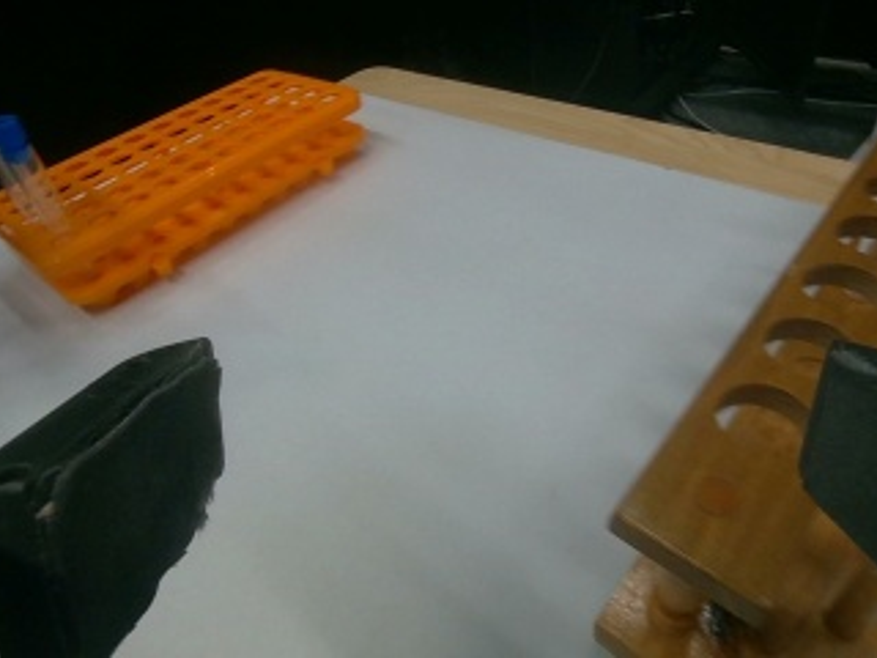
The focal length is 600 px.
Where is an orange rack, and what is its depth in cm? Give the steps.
Pixel: (174, 182)
Edges: (29, 261), (357, 103)
Size in pixels = √((357 − 29)² + (261 − 103)²) = 364 px
True size ≈ 23.3 cm
Depth = focal length × true size / size in pixels = 600 × 23.3 / 364 = 38.4 cm
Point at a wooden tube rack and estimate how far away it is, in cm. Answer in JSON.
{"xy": [749, 582], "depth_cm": 11.9}
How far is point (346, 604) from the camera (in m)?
0.212
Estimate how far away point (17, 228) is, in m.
0.351
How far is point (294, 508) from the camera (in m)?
0.244
